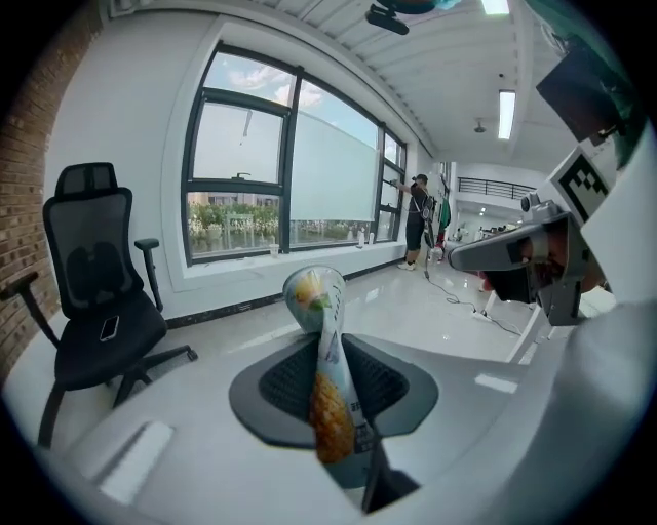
Need depth of the point at column 422, row 293 from the camera. around 169 centimeters
Estimate how far the point at column 282, row 180 lies from the point at column 464, row 218 in the physical scene. around 962 centimeters
How far does the camera sit from the point at column 253, row 276? around 116 centimeters
